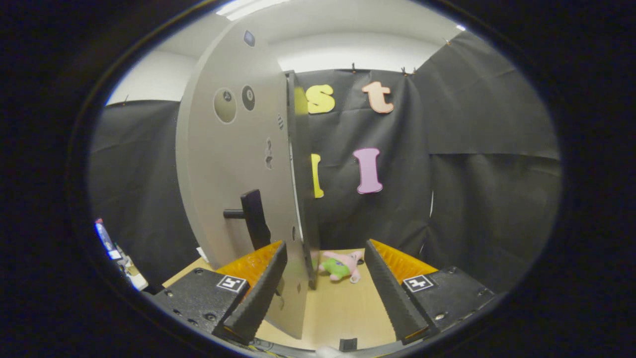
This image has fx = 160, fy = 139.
Operator: How far does the camera sit from point <342, 123>?
Robot: approximately 955 mm
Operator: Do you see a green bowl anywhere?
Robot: no
Operator: Measure point <413, 224> to point <385, 156>, straight line.
Robot: approximately 585 mm
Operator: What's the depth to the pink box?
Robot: pink box not visible
Operator: Find a plush toy. Give the pixel, then the depth in mm.
Robot: <342, 266>, 653 mm
